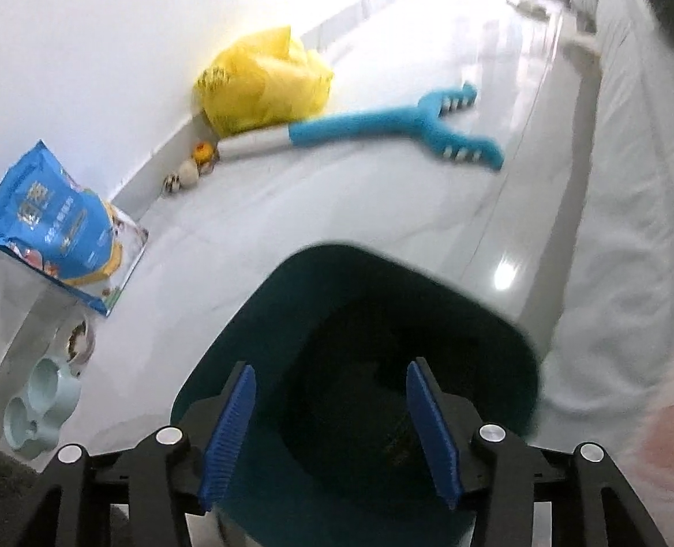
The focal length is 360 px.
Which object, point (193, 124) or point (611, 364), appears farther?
point (193, 124)

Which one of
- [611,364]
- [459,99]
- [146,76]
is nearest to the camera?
[611,364]

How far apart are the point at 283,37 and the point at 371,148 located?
358mm

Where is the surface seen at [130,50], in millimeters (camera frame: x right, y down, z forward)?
(-432, -472, 543)

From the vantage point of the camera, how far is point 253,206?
0.693 m

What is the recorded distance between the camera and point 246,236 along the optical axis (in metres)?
0.658

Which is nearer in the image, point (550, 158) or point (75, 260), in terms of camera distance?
point (75, 260)

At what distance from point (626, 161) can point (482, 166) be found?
439 millimetres

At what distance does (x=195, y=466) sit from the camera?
6.8 centimetres

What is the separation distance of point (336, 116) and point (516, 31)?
0.860 metres

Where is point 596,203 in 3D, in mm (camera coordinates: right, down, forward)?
(264, -71, 284)

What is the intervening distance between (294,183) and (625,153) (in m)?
0.593

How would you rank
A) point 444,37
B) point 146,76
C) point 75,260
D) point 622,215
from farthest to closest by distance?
point 444,37
point 146,76
point 75,260
point 622,215

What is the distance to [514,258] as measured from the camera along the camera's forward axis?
53.8 cm

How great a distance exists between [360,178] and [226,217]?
0.918 feet

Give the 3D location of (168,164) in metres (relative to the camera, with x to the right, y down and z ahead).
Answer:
(-0.405, -0.264, 0.759)

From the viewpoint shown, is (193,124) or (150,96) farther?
(193,124)

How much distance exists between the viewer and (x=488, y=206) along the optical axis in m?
0.595

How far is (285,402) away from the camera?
406mm

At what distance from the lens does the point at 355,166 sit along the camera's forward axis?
69.7cm

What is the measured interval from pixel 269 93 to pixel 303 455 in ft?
2.270

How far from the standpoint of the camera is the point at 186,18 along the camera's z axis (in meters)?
0.601

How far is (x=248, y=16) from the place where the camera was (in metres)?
0.728
